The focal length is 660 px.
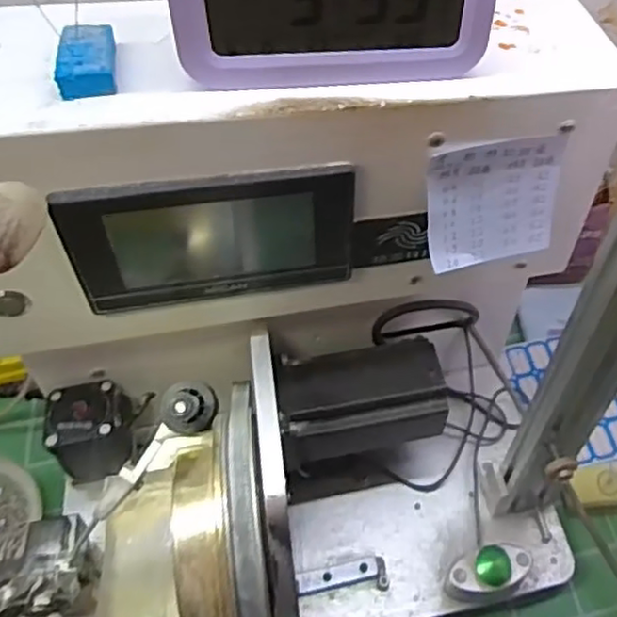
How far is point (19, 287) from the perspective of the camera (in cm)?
36.3

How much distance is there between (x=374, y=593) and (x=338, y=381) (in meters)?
0.148

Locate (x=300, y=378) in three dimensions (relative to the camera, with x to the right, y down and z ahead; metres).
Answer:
(0.000, 0.042, 0.467)

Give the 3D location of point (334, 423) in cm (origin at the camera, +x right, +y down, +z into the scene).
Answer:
(2.3, 7.0, 45.0)

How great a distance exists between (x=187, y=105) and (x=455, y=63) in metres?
0.122

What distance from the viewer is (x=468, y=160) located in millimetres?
321

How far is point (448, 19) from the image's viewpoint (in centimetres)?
26.9

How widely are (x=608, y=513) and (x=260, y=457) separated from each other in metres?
0.324

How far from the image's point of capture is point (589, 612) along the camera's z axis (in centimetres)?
48.6

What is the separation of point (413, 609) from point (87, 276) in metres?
0.312

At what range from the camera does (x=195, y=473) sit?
1.186ft

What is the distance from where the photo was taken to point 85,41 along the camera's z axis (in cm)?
29.4

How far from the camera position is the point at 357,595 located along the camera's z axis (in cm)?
48.6

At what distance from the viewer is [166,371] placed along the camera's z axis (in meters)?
0.513

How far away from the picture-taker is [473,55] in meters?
0.282

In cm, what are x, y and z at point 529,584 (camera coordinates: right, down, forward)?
(16.1, 18.8, 48.1)
